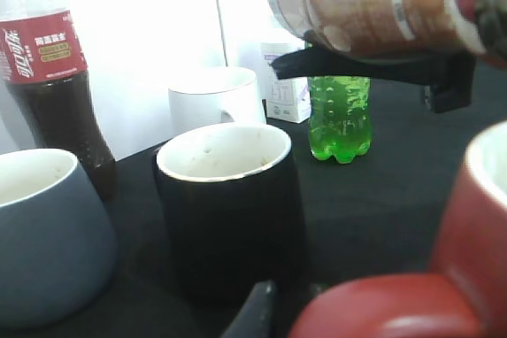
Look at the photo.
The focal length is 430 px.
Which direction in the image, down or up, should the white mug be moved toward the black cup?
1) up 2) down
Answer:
2
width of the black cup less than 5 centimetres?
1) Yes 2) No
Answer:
2
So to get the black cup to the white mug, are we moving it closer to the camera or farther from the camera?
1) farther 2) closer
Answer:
1
